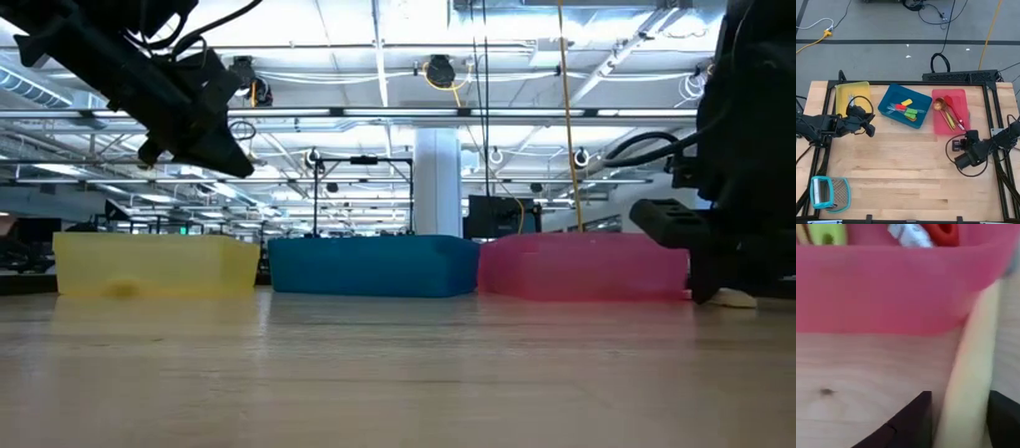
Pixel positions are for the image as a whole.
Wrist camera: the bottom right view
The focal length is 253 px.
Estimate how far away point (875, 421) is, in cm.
9.8
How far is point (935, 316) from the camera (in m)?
0.10
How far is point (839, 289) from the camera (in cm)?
8.1
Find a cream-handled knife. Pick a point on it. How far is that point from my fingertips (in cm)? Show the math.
Where the fingertips would meet: pixel (958, 401), depth ≈ 10.9 cm
Cream-handled knife: pixel (968, 407), depth ≈ 9.1 cm
Ahead = object depth - fingertip depth = 9.1 - 10.9 = -1.8 cm
Right of the fingertips ≈ 0.2 cm
Down from the fingertips ≈ -0.1 cm
Distance = √(ahead² + right² + down²) = √((-1.8)² + 0.2² + (-0.1)²) = 1.8 cm
